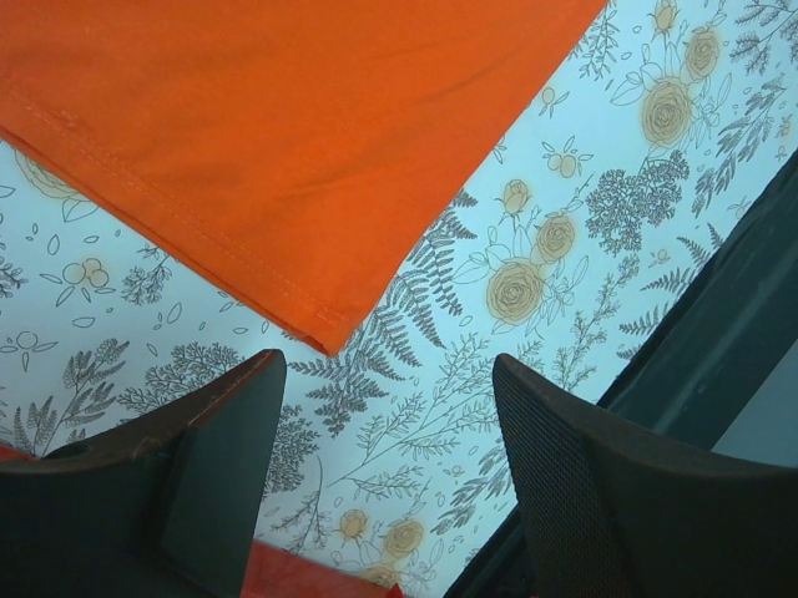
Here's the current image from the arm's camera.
### Was the camera aimed too far left to have the floral table covering at <596, 208> centred?
1) yes 2) no
1

### Pulling the floral table covering at <596, 208> to centre it in the picture: is the leading edge its right or left side?
1) right 2) left
2

